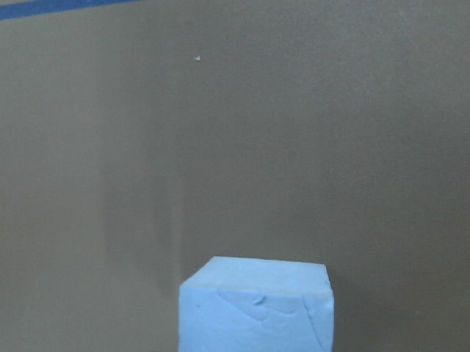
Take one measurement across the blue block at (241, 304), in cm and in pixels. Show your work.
Real size ≈ 5.8 cm
Opposite edges: (179, 304), (333, 304)
Size in the image = 333 - 179 = 154 px
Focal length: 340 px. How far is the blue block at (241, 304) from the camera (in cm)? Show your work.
Depth = focal length * real size / size in the image = 340 * 5.8 / 154 = 12.8 cm
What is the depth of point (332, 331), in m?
0.121
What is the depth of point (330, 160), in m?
0.179
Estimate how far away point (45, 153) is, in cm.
21.1
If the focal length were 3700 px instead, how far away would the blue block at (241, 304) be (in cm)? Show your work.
Depth = focal length * real size / size in the image = 3700 * 5.8 / 154 = 139.4 cm
